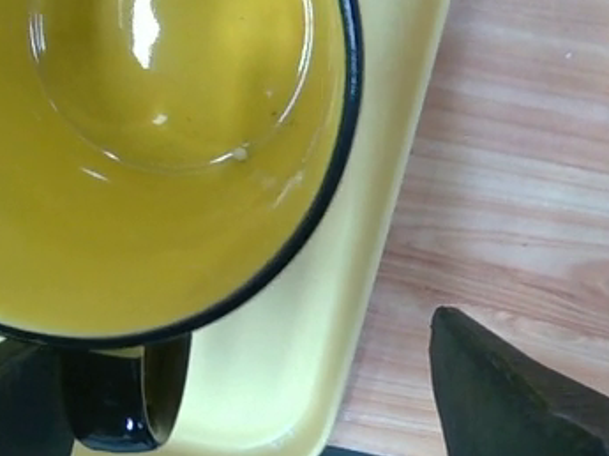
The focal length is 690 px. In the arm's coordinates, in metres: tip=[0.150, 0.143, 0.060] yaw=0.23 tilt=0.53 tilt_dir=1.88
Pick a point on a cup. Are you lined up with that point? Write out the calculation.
Cup: pixel (53, 46)
Where the gripper would land: (274, 246)
Offset right in the image ≈ -0.053 m
Offset up in the image ≈ 0.056 m
Image right, in the arm's axes = (cos(yaw), sin(yaw)) = (cos(0.23), sin(0.23)) = (0.974, 0.228)
Image up, in the arm's axes = (-sin(yaw), cos(yaw)) = (-0.228, 0.974)
Move = offset right · image right + offset up · image up = -0.053 · (0.974, 0.228) + 0.056 · (-0.228, 0.974) = (-0.064, 0.042) m
Target = tip + move = (0.150, 0.143) + (-0.064, 0.042) = (0.086, 0.185) m
Length of the move = √((-0.064)² + 0.042²) = 0.077 m
Lined up (within 0.02 m)? 0.077 ≥ 0.02, so no
